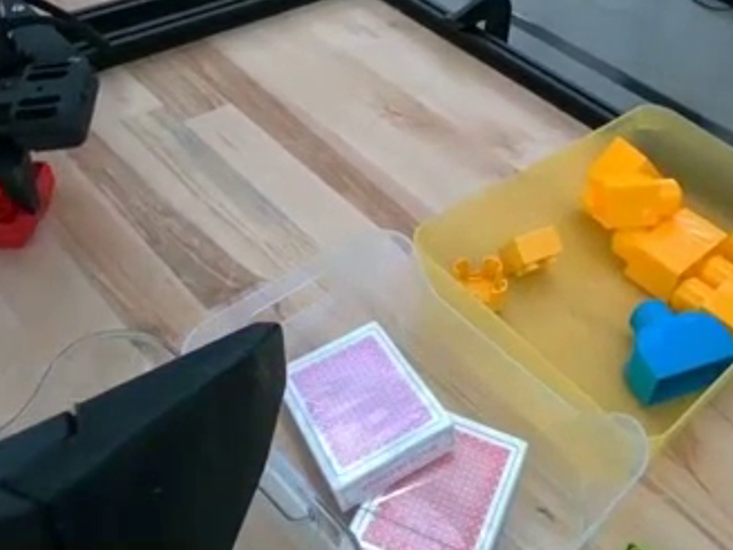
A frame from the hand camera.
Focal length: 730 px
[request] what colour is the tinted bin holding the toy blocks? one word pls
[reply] Yellow
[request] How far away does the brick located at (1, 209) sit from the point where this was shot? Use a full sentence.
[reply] Measured from the camera, the brick located at (1, 209) is 20.0 in away.
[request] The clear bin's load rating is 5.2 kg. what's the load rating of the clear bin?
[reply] 5.2 kg
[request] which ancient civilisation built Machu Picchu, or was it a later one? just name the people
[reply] Machu Picchu was built by the Inca in the 15th century.
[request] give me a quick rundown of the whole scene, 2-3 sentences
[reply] Two plastic bins sit side by side on a wood-grain surface. The clear one holds two patterned card boxes, and the yellow one holds several orange toy blocks plus a blue one. Black gripper parts show at the left, near a red object at the edge of the frame.
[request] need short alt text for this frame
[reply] Bins of card boxes and toy blocks on a wooden table
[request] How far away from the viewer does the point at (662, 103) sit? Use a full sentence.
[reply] Relative to the camera, the point at (662, 103) sits at a depth of 85.7 in.
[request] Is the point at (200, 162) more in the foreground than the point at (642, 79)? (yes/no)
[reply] yes
